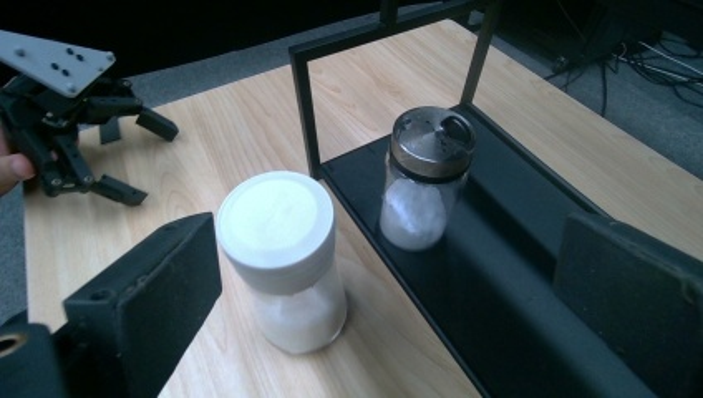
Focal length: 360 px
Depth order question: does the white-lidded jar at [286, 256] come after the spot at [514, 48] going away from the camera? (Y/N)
N.
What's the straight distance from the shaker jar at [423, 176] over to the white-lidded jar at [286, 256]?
0.109 m.
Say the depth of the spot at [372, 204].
0.344 m.
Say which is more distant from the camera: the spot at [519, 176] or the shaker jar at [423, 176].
The spot at [519, 176].
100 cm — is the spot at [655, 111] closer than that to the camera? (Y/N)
N.
